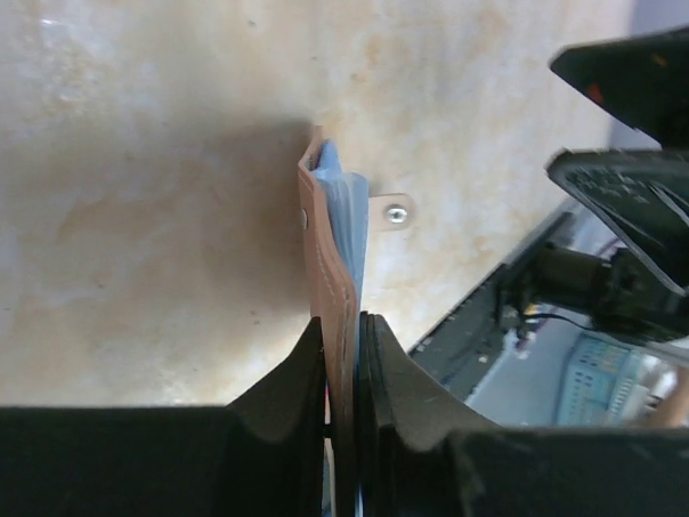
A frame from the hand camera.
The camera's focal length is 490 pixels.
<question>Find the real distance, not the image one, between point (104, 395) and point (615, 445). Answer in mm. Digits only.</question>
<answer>182</answer>
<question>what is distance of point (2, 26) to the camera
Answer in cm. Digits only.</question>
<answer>12.6</answer>
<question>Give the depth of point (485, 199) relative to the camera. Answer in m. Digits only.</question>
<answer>0.395</answer>
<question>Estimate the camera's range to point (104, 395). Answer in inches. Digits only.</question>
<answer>7.0</answer>
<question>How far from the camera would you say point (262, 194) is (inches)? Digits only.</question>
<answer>8.3</answer>
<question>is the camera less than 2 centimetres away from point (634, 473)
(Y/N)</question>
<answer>N</answer>
